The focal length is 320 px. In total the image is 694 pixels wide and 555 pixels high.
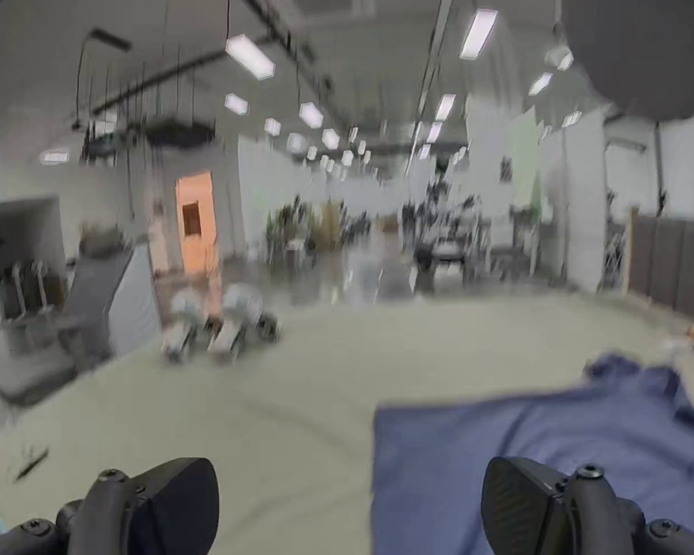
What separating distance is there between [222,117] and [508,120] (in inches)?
249.27

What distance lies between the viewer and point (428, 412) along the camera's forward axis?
1.648ft

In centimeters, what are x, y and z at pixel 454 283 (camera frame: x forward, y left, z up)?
(358.3, -125.0, -5.6)

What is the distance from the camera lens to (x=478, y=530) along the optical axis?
0.835ft

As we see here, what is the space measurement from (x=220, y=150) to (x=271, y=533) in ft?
26.659

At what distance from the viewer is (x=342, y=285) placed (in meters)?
4.140

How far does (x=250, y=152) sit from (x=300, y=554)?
7.945 m

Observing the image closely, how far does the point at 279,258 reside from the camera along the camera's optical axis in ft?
21.095

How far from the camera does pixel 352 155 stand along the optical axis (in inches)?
307.06

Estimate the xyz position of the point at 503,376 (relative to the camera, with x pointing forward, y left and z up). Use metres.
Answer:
(0.599, -0.331, -0.202)

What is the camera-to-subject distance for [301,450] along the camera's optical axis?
1.434 feet

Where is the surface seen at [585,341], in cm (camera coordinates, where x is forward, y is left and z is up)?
(69.5, -64.6, -15.5)

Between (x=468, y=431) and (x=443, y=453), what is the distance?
6.6 cm

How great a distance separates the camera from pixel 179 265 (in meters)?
7.153

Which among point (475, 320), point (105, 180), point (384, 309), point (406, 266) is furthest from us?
point (105, 180)

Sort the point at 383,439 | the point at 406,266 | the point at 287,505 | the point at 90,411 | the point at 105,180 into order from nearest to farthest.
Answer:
the point at 287,505 → the point at 383,439 → the point at 90,411 → the point at 406,266 → the point at 105,180

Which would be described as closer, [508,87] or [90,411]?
[90,411]

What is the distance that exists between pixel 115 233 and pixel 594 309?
209.2 cm

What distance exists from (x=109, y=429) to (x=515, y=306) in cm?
124.3

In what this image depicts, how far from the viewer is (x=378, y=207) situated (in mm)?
7835

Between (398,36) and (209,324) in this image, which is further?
(398,36)

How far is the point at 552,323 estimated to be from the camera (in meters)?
0.854

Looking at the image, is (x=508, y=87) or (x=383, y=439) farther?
(x=508, y=87)
